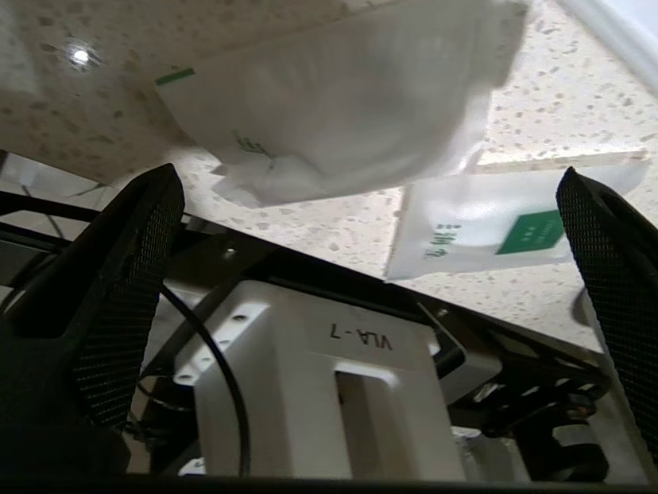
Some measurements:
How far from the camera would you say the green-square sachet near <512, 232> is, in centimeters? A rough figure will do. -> The camera is 21 cm from the green-square sachet near <512, 232>.
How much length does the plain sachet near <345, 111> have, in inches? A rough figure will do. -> 4 in.
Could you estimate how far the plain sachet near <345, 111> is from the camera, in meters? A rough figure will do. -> It's about 0.16 m away.
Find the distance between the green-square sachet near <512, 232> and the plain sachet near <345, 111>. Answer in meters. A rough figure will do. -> ~0.09 m
